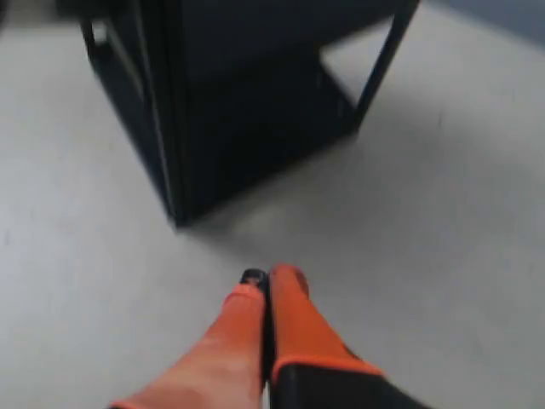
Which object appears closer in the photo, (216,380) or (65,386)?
(216,380)

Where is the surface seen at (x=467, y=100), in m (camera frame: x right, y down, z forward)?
(0.253, -0.112, 0.545)

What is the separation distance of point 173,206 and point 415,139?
0.30 metres

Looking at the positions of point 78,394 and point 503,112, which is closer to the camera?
point 78,394

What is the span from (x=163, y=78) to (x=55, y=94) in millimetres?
302

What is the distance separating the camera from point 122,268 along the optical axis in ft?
1.29

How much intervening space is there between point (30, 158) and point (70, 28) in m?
0.19

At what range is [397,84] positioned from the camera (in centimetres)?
54.4

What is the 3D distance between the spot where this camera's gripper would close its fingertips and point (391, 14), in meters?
0.28

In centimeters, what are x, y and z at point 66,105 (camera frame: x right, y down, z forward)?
(-22.8, -9.2, 47.2)

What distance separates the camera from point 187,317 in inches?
14.98

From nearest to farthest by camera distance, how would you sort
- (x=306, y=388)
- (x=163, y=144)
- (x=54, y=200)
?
1. (x=306, y=388)
2. (x=163, y=144)
3. (x=54, y=200)

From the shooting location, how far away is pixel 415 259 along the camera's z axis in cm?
43.3

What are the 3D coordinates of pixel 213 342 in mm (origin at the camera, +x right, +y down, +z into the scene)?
(-11, 28, 78)

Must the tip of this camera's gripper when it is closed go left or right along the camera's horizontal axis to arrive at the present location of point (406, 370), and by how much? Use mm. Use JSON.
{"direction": "right", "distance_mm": 122}

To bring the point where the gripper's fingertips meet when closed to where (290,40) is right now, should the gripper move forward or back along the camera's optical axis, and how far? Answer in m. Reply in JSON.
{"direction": "forward", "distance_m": 0.164}

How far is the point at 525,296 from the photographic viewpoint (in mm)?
427

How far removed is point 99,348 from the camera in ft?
1.18

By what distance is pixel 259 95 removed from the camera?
492mm

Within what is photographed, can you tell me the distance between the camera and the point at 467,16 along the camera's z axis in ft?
2.06

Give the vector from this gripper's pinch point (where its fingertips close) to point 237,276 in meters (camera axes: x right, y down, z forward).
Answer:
(-0.032, 0.054, 0.283)

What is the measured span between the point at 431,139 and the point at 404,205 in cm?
10.2

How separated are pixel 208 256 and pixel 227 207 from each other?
5.6cm

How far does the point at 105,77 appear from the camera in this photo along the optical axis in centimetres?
47.8

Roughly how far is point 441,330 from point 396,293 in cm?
5.1

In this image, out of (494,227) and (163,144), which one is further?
(494,227)

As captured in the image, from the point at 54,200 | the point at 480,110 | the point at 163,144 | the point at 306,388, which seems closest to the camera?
the point at 306,388
